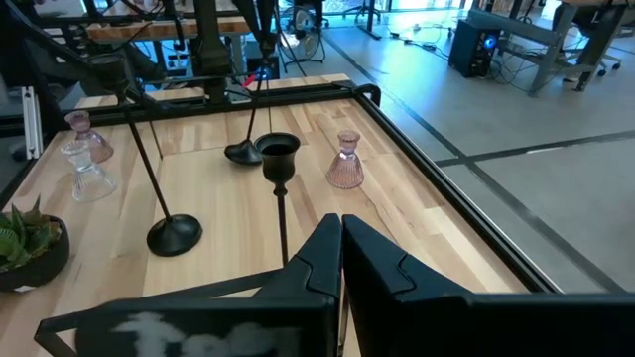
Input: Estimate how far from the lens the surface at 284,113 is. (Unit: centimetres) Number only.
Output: 82
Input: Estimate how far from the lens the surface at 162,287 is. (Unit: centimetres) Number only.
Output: 37
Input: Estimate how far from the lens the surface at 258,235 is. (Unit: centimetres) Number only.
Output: 44
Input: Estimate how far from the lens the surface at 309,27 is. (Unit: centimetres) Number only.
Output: 365
